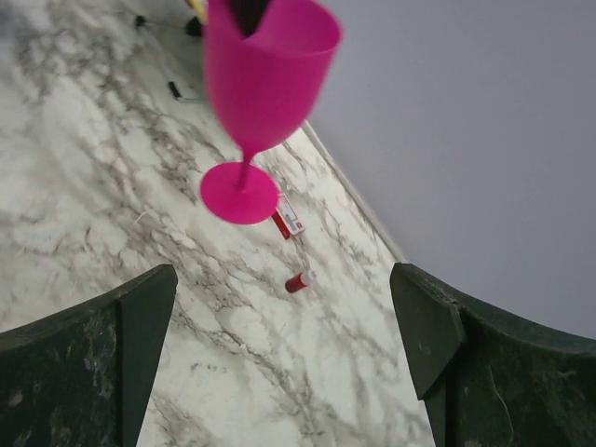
In 3D, how far are the fingertips from the small red-and-white box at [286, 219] in millimetres? 409 mm.
